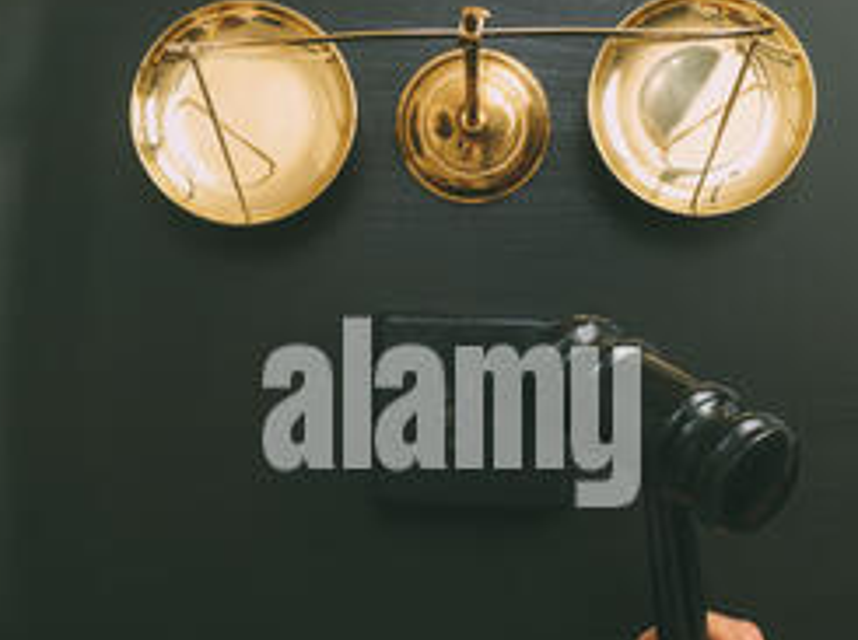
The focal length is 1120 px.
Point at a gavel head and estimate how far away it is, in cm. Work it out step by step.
Position in the image: (702, 438)
Endpoints: (579, 316), (775, 512)
Apparent size = √((775 − 579)² + (512 − 316)²) = 277 px
Physical size ≈ 10.7 cm
Depth = focal length × physical size ÷ apparent size = 1120 × 10.7 ÷ 277 = 43.3 cm
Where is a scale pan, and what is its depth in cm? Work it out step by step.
Position in the image: (243, 113)
Endpoints: (131, 117), (355, 106)
Apparent size = √((355 − 131)² + (117 − 106)²) = 224 px
Physical size ≈ 10.3 cm
Depth = focal length × physical size ÷ apparent size = 1120 × 10.3 ÷ 224 = 51.5 cm
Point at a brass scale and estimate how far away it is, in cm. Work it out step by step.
Position in the image: (474, 110)
Endpoints: (131, 117), (810, 103)
Apparent size = √((810 − 131)² + (117 − 103)²) = 679 px
Physical size ≈ 31.1 cm
Depth = focal length × physical size ÷ apparent size = 1120 × 31.1 ÷ 679 = 51.3 cm
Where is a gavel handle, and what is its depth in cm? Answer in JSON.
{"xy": [677, 592], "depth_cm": 48.1}
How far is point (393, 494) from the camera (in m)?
0.534
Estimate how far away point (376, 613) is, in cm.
53.8
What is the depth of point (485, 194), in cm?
52.5
